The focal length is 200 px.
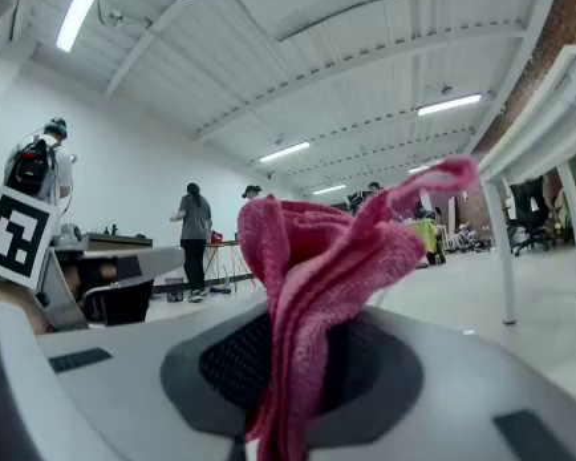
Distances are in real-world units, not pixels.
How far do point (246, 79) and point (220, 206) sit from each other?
2.44 meters

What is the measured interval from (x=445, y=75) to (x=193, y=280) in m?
4.91

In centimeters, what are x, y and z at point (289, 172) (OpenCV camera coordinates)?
(5.6, -170.7, 568.6)

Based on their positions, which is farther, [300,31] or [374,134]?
[374,134]

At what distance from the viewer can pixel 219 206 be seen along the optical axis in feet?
12.83

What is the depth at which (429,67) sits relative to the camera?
1.98 meters

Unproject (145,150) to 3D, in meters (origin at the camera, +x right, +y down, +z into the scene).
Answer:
(-2.263, -1.171, 2.605)

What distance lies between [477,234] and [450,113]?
340.4cm

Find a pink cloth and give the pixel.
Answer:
(315,280)

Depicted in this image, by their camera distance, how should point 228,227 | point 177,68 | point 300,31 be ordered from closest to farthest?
1. point 300,31
2. point 177,68
3. point 228,227

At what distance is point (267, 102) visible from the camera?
2.68 metres

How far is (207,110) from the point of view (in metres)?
2.90

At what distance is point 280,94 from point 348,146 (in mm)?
2494

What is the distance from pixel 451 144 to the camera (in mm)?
4229

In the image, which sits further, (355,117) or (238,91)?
(355,117)

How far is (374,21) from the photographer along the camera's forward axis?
144.2 centimetres

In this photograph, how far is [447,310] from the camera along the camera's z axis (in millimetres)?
1049

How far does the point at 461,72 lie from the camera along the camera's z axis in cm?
194.5
